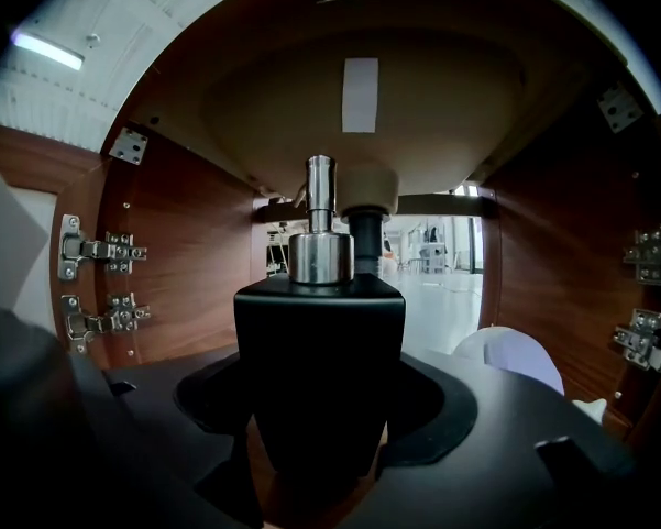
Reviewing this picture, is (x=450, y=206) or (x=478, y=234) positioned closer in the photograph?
(x=450, y=206)

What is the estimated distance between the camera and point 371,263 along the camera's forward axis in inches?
6.96

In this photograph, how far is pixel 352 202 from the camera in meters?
0.17

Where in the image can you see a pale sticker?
(360, 94)

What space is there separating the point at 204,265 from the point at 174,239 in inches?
2.91

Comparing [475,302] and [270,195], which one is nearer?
[270,195]

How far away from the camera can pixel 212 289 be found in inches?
10.92

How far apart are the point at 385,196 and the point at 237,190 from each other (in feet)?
1.06

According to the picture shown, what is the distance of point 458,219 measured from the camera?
4.07 metres

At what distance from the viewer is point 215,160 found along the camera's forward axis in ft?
0.78

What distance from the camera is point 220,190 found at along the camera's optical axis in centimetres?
27.9

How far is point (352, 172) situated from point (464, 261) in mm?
5184

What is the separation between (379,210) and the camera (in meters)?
0.17

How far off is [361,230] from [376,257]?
34 millimetres

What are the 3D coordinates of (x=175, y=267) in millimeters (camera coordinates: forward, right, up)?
(200, -239, -6)

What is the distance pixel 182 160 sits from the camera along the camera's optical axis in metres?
0.18

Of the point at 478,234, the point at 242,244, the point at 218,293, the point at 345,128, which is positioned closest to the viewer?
the point at 345,128

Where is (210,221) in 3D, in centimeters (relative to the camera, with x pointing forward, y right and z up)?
(26.5, -22.3, 8.0)

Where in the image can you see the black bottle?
[318, 363]
